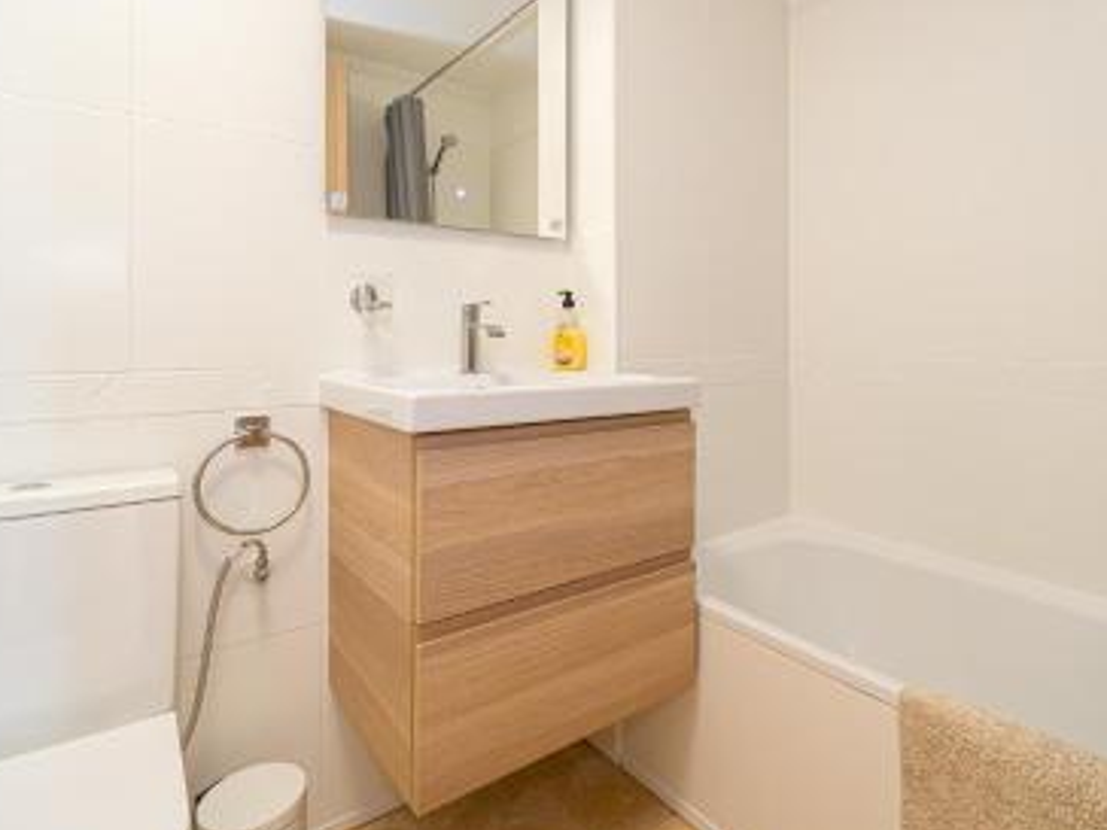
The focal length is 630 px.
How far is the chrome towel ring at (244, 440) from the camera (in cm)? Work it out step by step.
Endpoints: (293, 438), (211, 527)
Real size ≈ 22.3 cm
Size in pixels = √((293 - 211)² + (527 - 438)²) = 121 px
Depth = focal length · real size / size in pixels = 630 · 22.3 / 121 = 116.1 cm
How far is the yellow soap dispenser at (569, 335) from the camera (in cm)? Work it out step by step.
Endpoints: (569, 289), (569, 371)
Real size ≈ 20.0 cm
Size in pixels = 371 - 289 = 82 px
Depth = focal length · real size / size in pixels = 630 · 20.0 / 82 = 153.7 cm
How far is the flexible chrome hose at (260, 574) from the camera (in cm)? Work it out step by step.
Endpoints: (269, 548), (180, 743)
Real size ≈ 37.8 cm
Size in pixels = √((269 - 180)² + (743 - 548)²) = 214 px
Depth = focal length · real size / size in pixels = 630 · 37.8 / 214 = 111.3 cm
